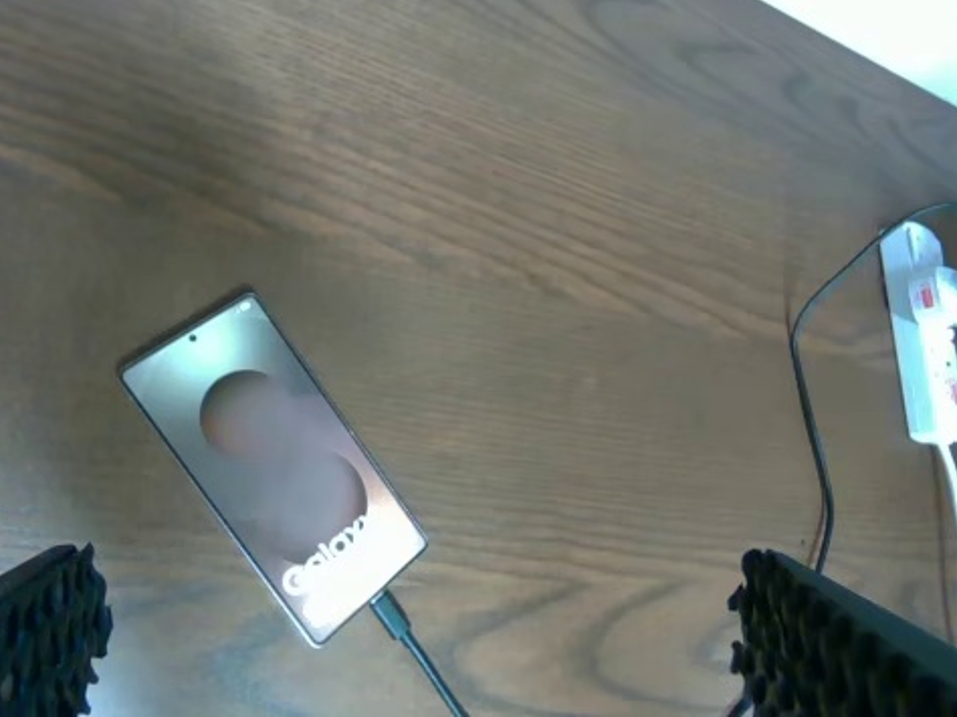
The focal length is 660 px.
If the arm drove the camera straight at either of the white adapter at [933, 301] or the phone at [223, 386] at the same speed, which would leave less time to stop before impact?
(1) the white adapter
(2) the phone
Answer: 2
If this shot were printed on clear film and looked at from the front, would the phone at [223, 386] appear on the right or left of the white adapter at [933, 301]?
(1) left
(2) right
Answer: 1
If the picture stays fixed, which way must the frame move to put the white adapter at [933, 301] in the centre, right or left?
(1) right
(2) left
Answer: 1
